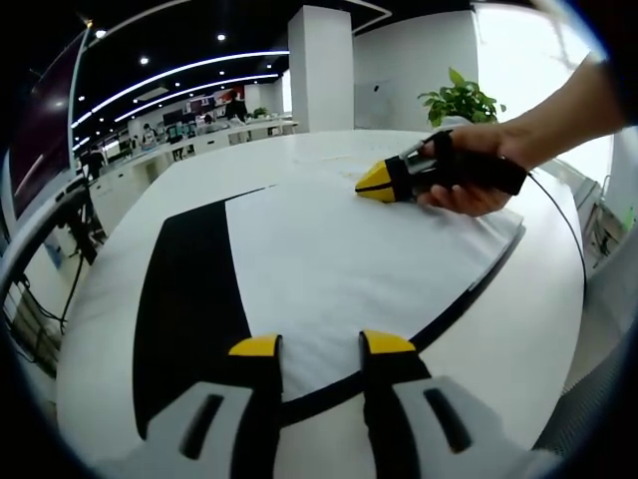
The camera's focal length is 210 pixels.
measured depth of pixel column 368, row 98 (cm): 288
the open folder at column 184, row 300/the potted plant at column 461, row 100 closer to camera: open folder
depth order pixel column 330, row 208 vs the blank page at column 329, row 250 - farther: pixel column 330, row 208
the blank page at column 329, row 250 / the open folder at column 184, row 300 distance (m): 0.14
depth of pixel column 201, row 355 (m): 0.11
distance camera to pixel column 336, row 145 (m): 0.65
